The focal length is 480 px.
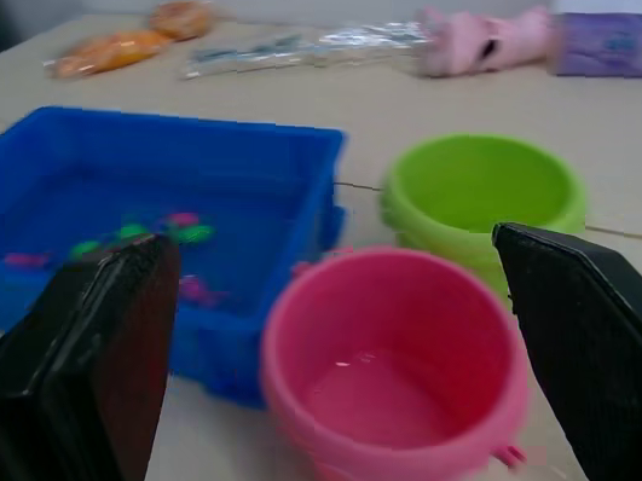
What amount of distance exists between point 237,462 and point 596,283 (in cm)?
20.9

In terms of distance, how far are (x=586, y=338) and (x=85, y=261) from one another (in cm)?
7.6

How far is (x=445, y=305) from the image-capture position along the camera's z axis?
22.2cm

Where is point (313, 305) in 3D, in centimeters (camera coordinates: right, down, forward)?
(-0.4, 3.0, 22.4)

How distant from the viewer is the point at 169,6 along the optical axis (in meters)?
0.698

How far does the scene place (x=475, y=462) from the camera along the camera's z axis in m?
0.166

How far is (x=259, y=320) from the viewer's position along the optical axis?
213mm

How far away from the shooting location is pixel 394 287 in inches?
9.18

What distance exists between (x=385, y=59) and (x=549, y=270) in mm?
576

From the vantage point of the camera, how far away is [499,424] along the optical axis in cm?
16.8

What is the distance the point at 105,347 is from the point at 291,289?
153 mm

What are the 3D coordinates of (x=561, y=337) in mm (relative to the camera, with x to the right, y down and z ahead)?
(39, 16, 76)

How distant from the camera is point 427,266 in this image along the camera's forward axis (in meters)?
0.220

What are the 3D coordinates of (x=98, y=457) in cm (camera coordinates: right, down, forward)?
(-2.9, 2.9, 6.2)

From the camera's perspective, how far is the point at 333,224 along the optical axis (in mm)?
326

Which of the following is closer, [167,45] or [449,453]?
[449,453]

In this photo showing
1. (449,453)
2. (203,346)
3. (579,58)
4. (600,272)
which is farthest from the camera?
(579,58)

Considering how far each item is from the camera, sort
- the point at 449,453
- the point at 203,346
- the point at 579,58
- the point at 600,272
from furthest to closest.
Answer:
the point at 579,58, the point at 203,346, the point at 449,453, the point at 600,272

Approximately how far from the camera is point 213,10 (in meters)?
0.695

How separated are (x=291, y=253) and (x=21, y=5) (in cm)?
84.9

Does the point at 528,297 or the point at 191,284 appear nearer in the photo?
the point at 528,297

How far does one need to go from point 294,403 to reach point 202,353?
0.074m

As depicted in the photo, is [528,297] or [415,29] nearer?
[528,297]
